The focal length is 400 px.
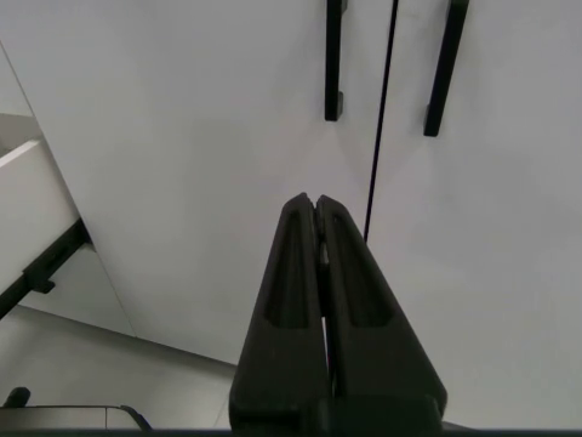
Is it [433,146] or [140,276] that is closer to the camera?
[433,146]

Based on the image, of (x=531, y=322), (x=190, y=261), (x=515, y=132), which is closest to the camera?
(x=515, y=132)

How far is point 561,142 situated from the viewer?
29.8 cm

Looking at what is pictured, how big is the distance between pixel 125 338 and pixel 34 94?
54.8 centimetres

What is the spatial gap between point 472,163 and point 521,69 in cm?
7.8

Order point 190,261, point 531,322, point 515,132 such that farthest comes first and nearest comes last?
1. point 190,261
2. point 531,322
3. point 515,132

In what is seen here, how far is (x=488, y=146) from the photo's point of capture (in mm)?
314

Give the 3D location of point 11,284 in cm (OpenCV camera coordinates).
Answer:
(-35.1, 8.3, 49.2)

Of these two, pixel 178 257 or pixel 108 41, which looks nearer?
pixel 108 41

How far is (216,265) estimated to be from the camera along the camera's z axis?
1.697ft

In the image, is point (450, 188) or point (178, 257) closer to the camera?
point (450, 188)

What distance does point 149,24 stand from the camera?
0.340m

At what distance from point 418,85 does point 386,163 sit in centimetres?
7.3

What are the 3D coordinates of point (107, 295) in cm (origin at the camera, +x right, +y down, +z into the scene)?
(-30.2, 12.8, 64.8)

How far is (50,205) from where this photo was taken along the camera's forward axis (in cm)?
51.4

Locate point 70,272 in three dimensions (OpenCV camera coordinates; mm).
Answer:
(-357, 88, 638)

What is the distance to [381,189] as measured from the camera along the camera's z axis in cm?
36.7

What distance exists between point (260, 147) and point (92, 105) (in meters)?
0.186

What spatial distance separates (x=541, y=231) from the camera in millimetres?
346

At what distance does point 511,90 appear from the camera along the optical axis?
11.23 inches

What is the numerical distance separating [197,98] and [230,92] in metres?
0.037

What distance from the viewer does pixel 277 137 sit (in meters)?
0.374

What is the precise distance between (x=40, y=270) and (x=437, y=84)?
20.47 inches
